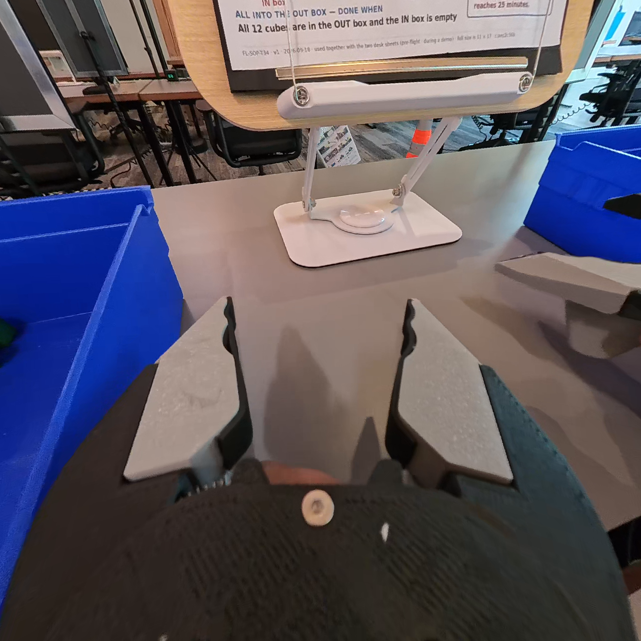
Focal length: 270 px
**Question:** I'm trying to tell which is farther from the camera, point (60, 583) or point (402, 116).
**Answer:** point (402, 116)

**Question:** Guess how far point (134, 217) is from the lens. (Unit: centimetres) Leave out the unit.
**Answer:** 17.2

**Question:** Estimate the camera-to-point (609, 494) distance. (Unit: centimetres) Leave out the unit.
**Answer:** 15.3

